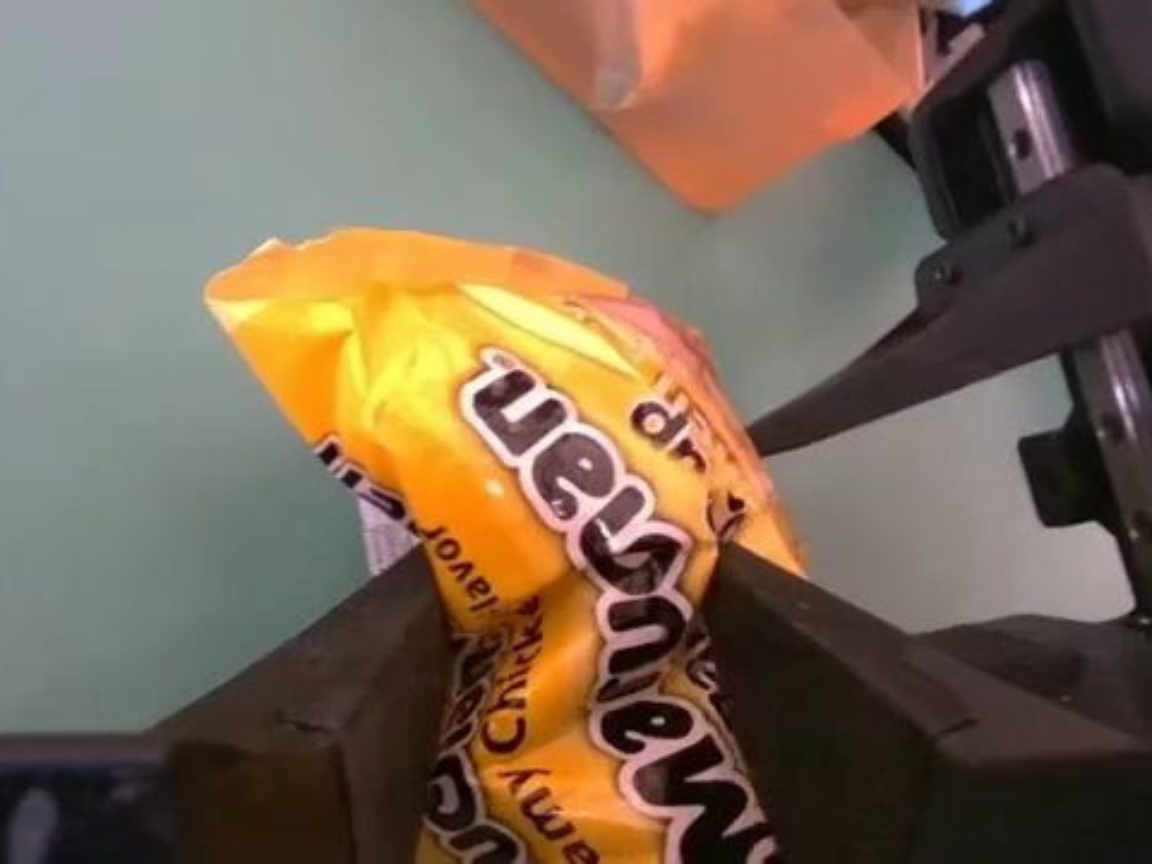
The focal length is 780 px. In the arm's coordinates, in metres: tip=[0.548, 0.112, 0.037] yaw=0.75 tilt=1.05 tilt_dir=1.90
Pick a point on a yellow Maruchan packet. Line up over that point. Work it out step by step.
Yellow Maruchan packet: pixel (500, 397)
Spot straight below the gripper: (582, 575)
Offset right in the image ≈ -0.028 m
Offset up in the image ≈ 0.007 m
Image right, in the arm's axes = (cos(yaw), sin(yaw)) = (cos(0.75), sin(0.75)) = (0.732, 0.682)
Image up, in the arm's axes = (-sin(yaw), cos(yaw)) = (-0.682, 0.732)
Move = offset right · image right + offset up · image up = -0.028 · (0.732, 0.682) + 0.007 · (-0.682, 0.732) = (-0.025, -0.014) m
Goal = tip + move = (0.548, 0.112) + (-0.025, -0.014) = (0.523, 0.098) m
Distance to move = √((-0.025)² + (-0.014)²) = 0.029 m
Already lined up (within 0.02 m)? 0.029 ≥ 0.02, so no
